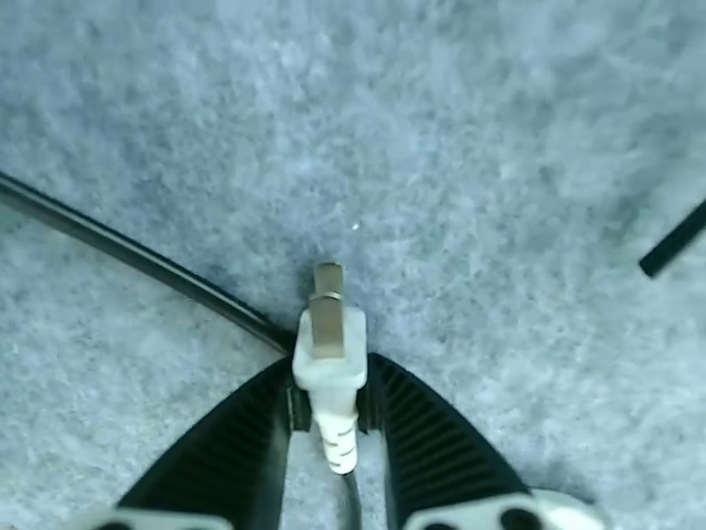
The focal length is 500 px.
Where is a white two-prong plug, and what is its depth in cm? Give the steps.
Position in the image: (328, 342)
Edge pixels: (292, 368), (366, 368)
Size in pixels = 366 - 292 = 74 px
True size ≈ 1.6 cm
Depth = focal length · true size / size in pixels = 500 · 1.6 / 74 = 10.8 cm
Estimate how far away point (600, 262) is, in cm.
11.8
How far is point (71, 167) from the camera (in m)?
0.118
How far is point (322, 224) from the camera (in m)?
0.119
